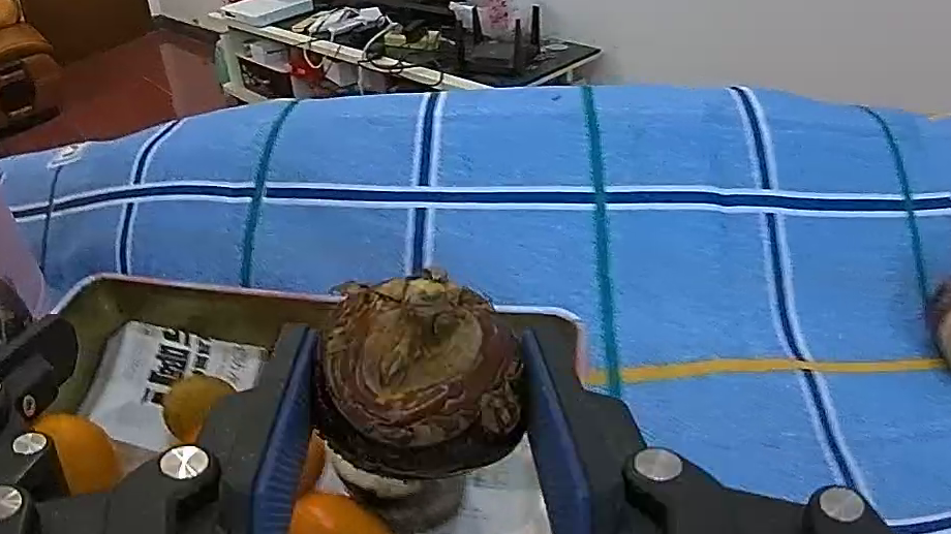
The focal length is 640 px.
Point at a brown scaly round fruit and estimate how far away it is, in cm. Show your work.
Position in the image: (421, 364)
Edge pixels: (315, 382), (521, 366)
Span in the image = √((521 − 315)² + (382 − 366)²) = 207 px
Physical span ≈ 3.5 cm
Depth = focal length × physical span ÷ span in the image = 640 × 3.5 ÷ 207 = 10.8 cm
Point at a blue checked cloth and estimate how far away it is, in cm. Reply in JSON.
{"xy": [726, 243], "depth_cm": 25.0}
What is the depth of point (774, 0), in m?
1.13
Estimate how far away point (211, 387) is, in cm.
21.1
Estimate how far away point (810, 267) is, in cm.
23.7
